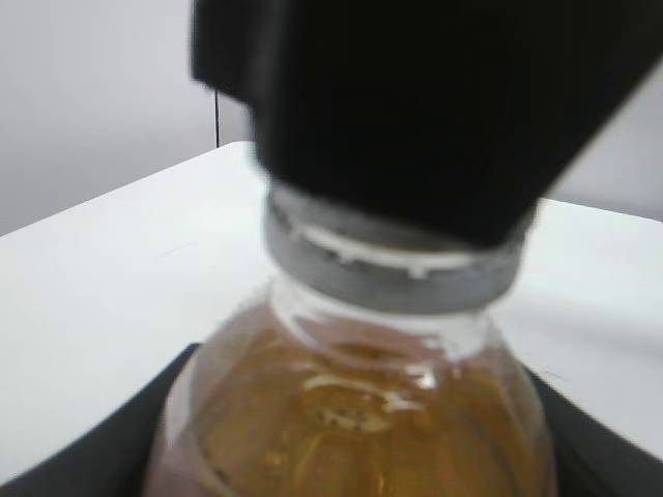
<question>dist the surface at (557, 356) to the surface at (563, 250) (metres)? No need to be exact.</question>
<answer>Roughly 0.17 m.</answer>
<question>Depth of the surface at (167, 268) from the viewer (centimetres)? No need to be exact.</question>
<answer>Roughly 43 cm.</answer>
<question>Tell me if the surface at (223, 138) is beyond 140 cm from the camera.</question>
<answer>No.</answer>
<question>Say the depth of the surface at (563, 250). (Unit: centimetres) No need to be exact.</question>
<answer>Roughly 51 cm.</answer>
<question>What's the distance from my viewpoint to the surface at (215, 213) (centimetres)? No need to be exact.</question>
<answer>Roughly 53 cm.</answer>
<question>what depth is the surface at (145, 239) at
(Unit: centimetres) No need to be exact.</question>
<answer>Roughly 47 cm.</answer>
